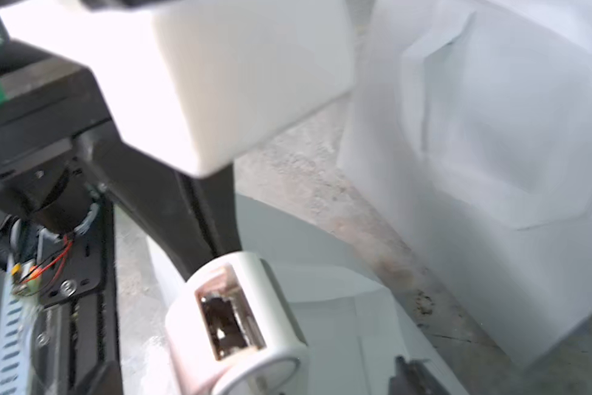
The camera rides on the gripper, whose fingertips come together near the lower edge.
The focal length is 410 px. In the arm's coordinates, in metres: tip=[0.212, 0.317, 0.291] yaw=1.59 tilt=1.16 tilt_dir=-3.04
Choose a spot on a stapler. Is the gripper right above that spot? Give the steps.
Stapler: pixel (239, 348)
Where the gripper would land: (254, 391)
Error right in the picture ≈ -0.003 m
Error up in the picture ≈ 0.009 m
Picture right, in the arm's axes = (cos(yaw), sin(yaw)) = (cos(1.59), sin(1.59)) = (-0.019, 1.000)
Picture up, in the arm's axes = (-sin(yaw), cos(yaw)) = (-1.000, -0.019)
Move = error right * picture right + error up * picture up = -0.003 * (-0.019, 1.000) + 0.009 * (-1.000, -0.019) = (-0.009, -0.003) m
Goal = tip + move = (0.212, 0.317) + (-0.009, -0.003) = (0.203, 0.314) m
Distance to move = sqrt((-0.009)^2 + (-0.003)^2) = 0.009 m
Lined up (within 0.02 m)? 0.009 < 0.02, so yes
